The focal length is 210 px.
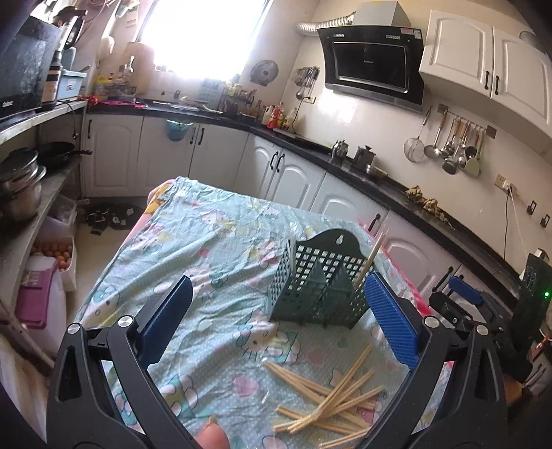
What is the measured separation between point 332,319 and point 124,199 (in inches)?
60.89

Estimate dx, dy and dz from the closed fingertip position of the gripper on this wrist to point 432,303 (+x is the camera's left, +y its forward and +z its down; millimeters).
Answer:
(-155, 25, 47)

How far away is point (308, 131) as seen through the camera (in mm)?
1839

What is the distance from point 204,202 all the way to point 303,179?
71.3cm

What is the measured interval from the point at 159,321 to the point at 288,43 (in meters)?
2.589

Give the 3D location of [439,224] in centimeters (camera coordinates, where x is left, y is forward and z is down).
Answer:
(-76.7, 77.9, 2.0)

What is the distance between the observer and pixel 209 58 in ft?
4.908

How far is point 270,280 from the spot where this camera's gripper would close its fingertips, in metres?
0.295

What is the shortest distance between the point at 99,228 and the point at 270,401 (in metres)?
1.394

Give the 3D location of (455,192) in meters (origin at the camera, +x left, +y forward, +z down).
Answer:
(-1.090, 0.938, -0.166)

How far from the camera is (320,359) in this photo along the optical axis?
11.06 inches

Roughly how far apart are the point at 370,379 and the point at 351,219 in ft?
2.529

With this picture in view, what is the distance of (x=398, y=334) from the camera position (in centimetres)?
7.3

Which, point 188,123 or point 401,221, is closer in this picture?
point 401,221

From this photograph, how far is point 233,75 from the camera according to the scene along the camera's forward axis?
5.599ft

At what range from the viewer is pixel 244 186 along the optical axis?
5.456ft

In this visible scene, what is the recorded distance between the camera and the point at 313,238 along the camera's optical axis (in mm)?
345

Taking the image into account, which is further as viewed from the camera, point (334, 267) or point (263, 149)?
point (263, 149)

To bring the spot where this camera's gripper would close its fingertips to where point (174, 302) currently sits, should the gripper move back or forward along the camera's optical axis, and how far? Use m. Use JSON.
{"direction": "back", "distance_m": 0.045}

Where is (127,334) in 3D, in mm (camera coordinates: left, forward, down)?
(55, 56, 42)

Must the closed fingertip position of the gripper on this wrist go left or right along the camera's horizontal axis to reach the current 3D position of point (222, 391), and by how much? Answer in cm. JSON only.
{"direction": "left", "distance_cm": 6.6}

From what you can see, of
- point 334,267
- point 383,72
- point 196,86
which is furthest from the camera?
point 196,86

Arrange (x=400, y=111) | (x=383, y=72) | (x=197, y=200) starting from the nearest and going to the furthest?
(x=197, y=200) < (x=383, y=72) < (x=400, y=111)

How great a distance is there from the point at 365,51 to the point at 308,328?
1646 millimetres

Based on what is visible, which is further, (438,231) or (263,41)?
(263,41)

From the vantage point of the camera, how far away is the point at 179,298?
91mm

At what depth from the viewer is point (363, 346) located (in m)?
0.322
